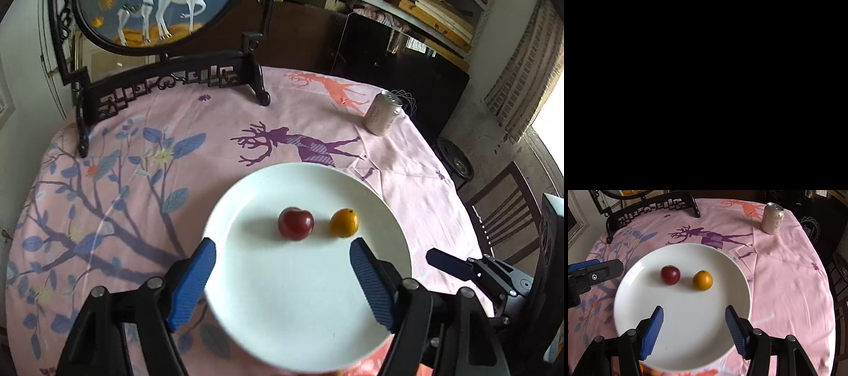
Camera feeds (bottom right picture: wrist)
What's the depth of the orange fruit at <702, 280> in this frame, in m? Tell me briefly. The orange fruit at <702, 280> has a depth from the camera of 0.216m.
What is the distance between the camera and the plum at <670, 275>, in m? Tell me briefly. The plum at <670, 275> sits 0.228m from the camera.
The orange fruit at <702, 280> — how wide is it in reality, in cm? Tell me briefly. To grasp the orange fruit at <702, 280>, the gripper must open about 3.7cm.
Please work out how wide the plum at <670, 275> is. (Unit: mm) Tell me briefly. The real-world width of the plum at <670, 275> is close to 38mm.
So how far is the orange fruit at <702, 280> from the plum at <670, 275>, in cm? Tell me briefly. From the orange fruit at <702, 280> to the plum at <670, 275> it is 6.2cm.
